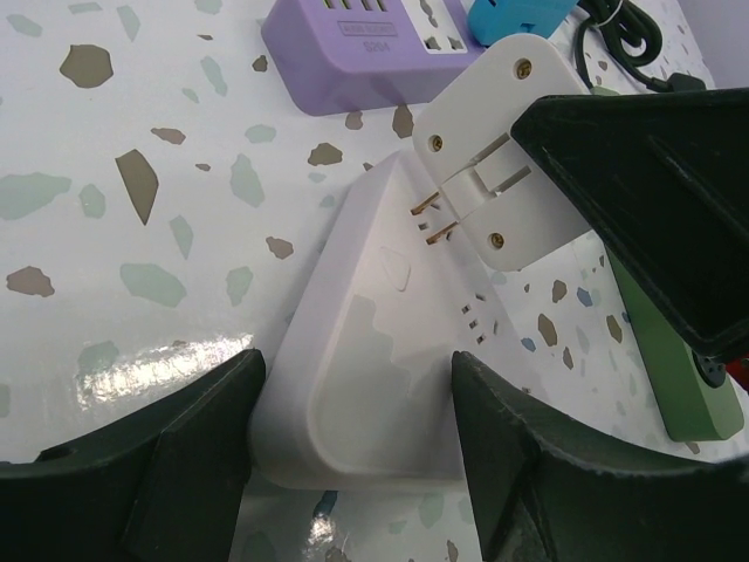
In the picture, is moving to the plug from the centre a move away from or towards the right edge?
towards

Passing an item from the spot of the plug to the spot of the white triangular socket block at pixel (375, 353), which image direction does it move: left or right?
left

